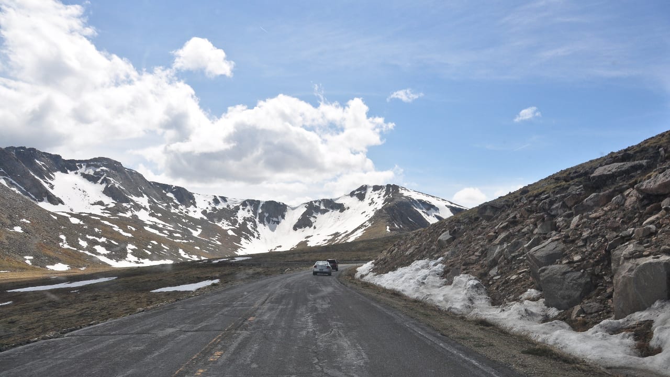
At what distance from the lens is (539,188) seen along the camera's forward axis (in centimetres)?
2594

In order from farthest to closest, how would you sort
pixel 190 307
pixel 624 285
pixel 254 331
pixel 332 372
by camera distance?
pixel 190 307 → pixel 254 331 → pixel 624 285 → pixel 332 372

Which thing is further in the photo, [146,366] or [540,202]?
[540,202]

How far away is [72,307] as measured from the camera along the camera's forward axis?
2492 cm

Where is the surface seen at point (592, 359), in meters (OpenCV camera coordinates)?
(5.62, 3.74, 7.91)

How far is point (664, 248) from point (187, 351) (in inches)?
490

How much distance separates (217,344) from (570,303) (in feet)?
34.0

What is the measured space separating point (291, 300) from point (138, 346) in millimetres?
10698

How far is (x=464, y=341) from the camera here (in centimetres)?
1001

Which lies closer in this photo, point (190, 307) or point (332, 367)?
point (332, 367)

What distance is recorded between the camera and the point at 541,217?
18266mm

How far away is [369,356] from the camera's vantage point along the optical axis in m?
8.55

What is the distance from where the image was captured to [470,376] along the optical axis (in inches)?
277

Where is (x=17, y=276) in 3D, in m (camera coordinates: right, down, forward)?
(-67.74, 18.82, 77.19)

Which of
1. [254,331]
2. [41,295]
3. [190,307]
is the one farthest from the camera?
[41,295]

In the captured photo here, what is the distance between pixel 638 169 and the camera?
16531mm

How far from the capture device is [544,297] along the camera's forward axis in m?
12.0

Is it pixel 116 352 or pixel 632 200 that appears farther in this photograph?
pixel 632 200

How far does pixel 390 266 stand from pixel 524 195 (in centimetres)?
1332

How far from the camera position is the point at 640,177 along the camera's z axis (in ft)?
43.9

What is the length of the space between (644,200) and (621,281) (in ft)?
14.9

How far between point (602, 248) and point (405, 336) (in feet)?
23.4

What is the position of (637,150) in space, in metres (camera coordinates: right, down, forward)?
(16.89, -2.15, 20.17)
